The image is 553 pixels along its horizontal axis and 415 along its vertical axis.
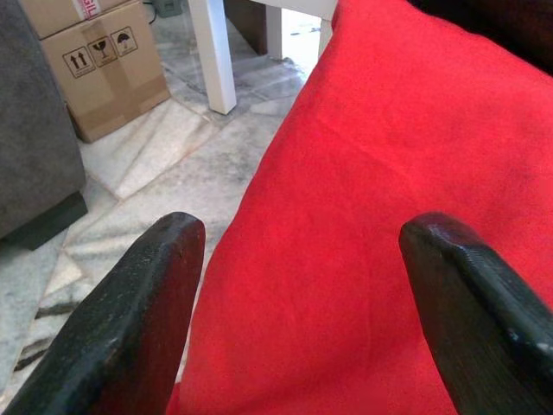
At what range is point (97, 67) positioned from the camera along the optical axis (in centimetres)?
74.5

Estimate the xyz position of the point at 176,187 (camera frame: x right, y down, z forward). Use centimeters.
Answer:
(-21.9, -4.2, 75.7)

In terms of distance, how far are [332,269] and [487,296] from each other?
0.162 m

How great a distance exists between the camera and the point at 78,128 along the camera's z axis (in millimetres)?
796

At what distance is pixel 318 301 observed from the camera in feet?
0.754

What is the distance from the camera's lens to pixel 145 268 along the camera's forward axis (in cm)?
6.9

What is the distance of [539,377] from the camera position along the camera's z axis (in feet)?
0.175

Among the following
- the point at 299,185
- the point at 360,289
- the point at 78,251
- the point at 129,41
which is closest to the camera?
the point at 360,289

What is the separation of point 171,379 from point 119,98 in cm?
87.2

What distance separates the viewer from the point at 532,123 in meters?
0.163

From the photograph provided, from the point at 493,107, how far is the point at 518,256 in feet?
0.240

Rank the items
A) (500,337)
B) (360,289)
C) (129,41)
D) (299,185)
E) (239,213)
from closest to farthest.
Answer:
1. (500,337)
2. (360,289)
3. (299,185)
4. (239,213)
5. (129,41)

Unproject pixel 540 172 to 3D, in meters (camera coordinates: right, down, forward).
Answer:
(0.120, -0.015, 0.158)

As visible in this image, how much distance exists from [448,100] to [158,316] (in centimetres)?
17.9

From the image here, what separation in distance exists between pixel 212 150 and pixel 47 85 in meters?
0.364

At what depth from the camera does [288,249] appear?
24.3cm

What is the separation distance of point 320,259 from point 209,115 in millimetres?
735

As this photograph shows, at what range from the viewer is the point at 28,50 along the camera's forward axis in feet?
1.522

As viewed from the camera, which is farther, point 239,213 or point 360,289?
point 239,213

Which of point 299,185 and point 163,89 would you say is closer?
point 299,185

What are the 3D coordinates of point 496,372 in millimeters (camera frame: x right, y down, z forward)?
(38, 29, 60)

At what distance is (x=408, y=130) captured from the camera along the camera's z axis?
19.3cm

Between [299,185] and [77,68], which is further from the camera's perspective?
[77,68]
